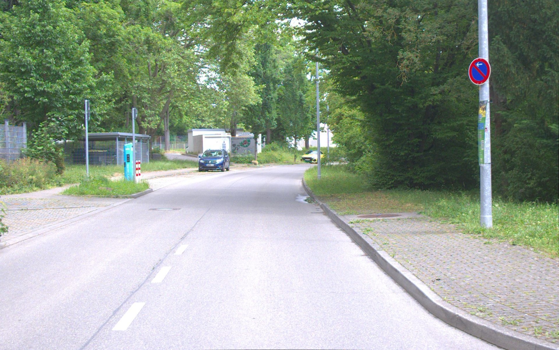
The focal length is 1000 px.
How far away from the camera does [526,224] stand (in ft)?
52.8

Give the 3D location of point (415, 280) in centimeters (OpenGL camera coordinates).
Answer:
(151, -118, -1091)

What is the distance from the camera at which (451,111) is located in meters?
30.8

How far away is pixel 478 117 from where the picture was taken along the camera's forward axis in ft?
96.5

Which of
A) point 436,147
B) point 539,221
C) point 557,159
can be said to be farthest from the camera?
point 436,147

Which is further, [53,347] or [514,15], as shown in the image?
[514,15]

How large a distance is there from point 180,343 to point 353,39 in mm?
20780

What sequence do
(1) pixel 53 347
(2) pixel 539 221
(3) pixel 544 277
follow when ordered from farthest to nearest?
(2) pixel 539 221, (3) pixel 544 277, (1) pixel 53 347

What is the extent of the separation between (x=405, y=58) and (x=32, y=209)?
1144 centimetres

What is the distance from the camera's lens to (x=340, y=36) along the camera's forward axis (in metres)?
28.0

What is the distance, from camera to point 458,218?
61.1 feet

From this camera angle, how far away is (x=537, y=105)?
23.8 m

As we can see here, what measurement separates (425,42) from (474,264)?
1743 centimetres

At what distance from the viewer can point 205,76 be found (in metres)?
77.5

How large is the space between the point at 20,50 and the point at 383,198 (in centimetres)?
2558

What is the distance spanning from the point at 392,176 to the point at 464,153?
2739 mm

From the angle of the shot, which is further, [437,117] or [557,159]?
[437,117]

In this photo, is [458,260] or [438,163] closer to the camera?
[458,260]

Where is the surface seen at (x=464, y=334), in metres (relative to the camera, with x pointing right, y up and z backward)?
(1.59, -1.38, -8.50)

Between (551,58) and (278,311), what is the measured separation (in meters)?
11.1

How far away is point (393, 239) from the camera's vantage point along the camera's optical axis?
15.5 meters

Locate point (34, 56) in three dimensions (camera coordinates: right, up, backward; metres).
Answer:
(-9.28, 4.37, -38.09)

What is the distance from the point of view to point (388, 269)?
12.9 meters
